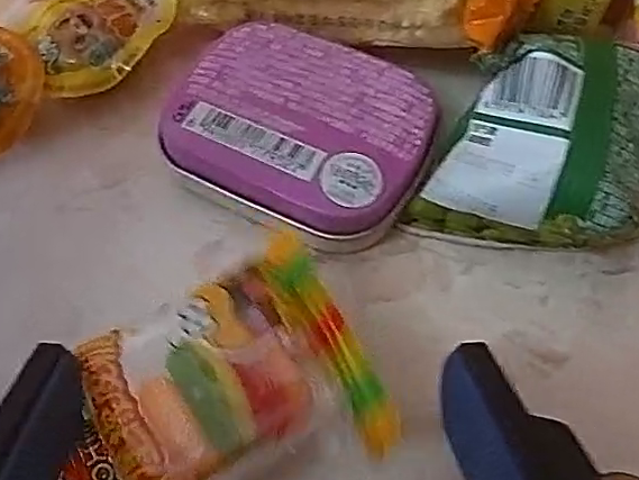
- Is the purple tin seen at <297, 128> too wide for gripper fingers that max out at 4 cm? True or false?
= True
- In the image, to move the colourful candy packet to the purple tin seen at <297, 128>, is the direction down or up?
= up
